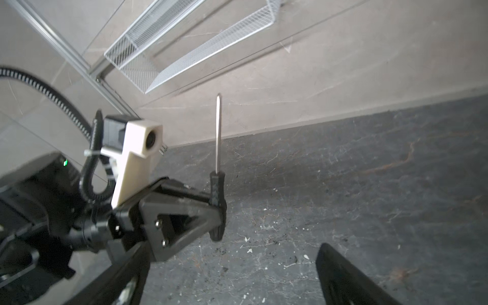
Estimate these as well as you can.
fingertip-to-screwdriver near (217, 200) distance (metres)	0.072
